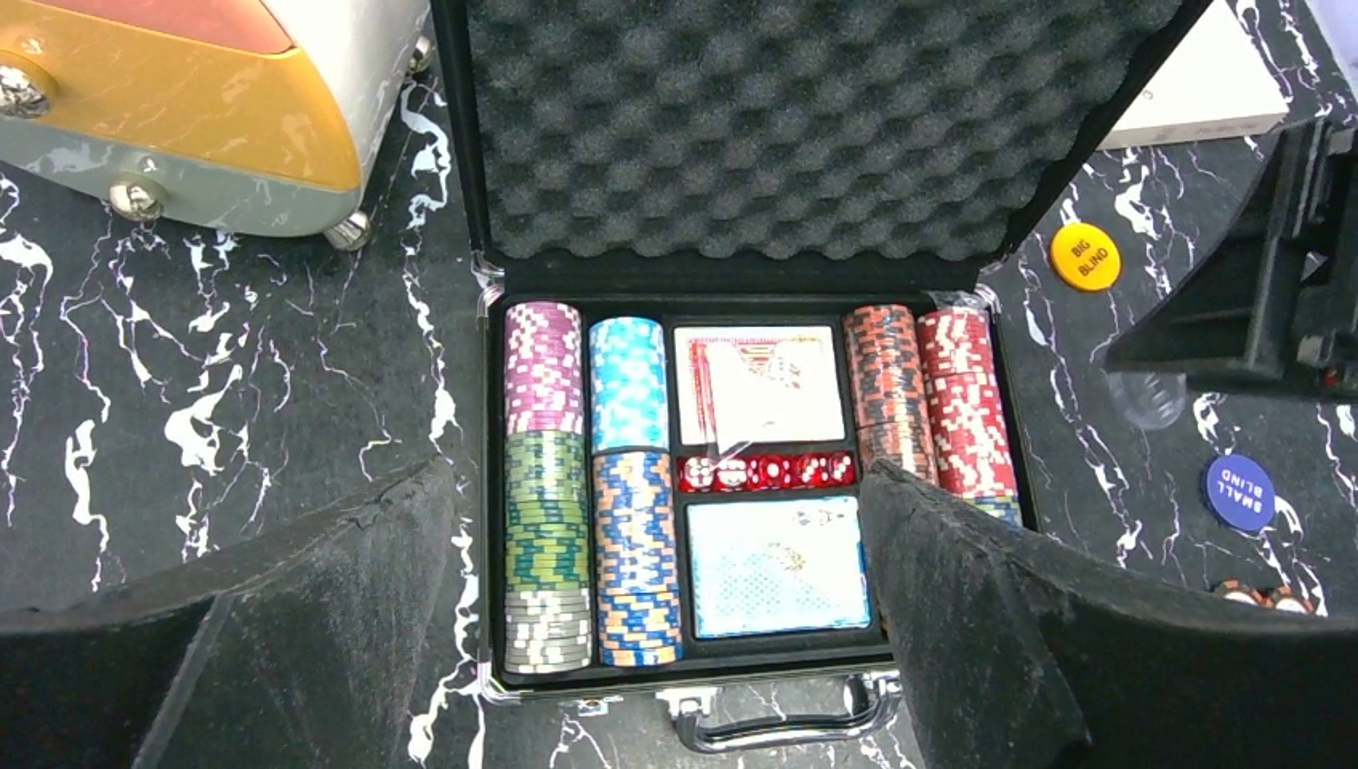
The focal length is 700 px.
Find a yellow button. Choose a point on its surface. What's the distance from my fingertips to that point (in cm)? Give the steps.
Where the fingertips would meet: pixel (655, 473), depth ~ 14.9 cm
Yellow button: pixel (1086, 260), depth ~ 46.0 cm
Forward = object depth - fingertip depth = 46.0 - 14.9 = 31.1 cm
Right of the fingertips ~ 28.4 cm
Down from the fingertips ~ -10.5 cm
Distance = sqrt(forward**2 + right**2 + down**2) = sqrt(31.1**2 + 28.4**2 + (-10.5)**2) = 43.4 cm
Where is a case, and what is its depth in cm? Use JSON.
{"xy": [751, 164], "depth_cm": 33.1}
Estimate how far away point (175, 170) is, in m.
0.307
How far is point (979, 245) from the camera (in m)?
0.389
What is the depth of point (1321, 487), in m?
0.442
